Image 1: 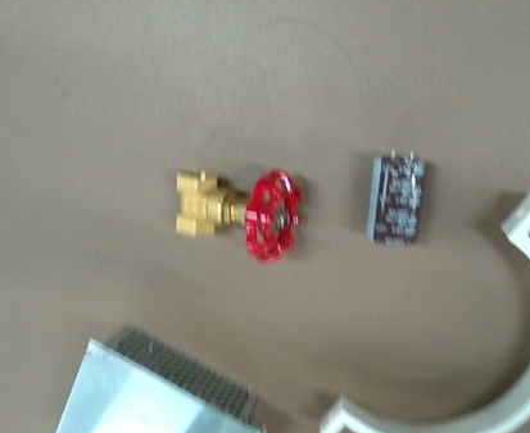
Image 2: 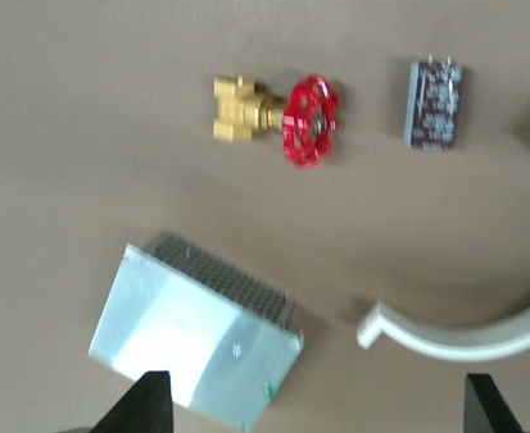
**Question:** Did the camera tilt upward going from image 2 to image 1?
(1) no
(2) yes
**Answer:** 2

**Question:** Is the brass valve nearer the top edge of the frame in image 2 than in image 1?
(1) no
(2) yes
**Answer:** 2

